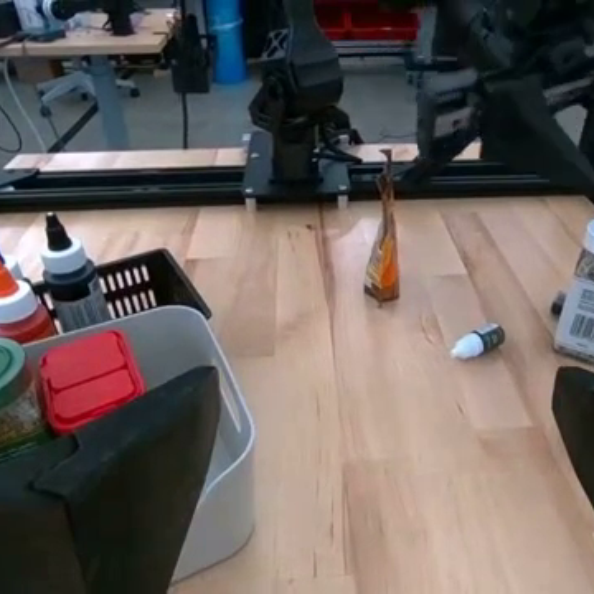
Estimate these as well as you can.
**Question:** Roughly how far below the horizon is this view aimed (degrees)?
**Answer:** 36

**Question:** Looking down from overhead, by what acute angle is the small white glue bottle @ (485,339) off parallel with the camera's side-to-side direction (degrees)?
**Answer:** 26

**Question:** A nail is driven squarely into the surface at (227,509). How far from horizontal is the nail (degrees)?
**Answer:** 5

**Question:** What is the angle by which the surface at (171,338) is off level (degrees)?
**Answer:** 89

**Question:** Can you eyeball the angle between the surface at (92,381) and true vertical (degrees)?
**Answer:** 86

